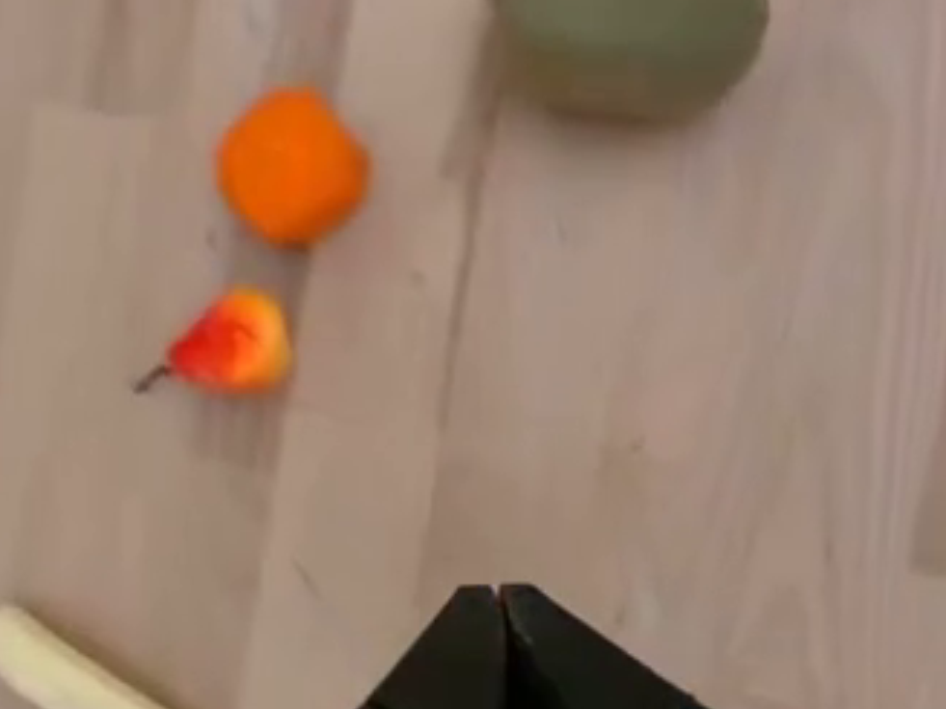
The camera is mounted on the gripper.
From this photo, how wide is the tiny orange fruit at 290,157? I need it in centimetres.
3.6 cm
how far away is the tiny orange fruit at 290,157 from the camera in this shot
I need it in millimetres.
250 mm, roughly.
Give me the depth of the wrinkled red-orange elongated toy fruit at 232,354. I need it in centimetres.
Maybe 25.5 cm.
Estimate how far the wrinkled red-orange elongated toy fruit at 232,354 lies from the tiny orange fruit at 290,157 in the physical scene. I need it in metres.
Around 0.055 m, point to point.
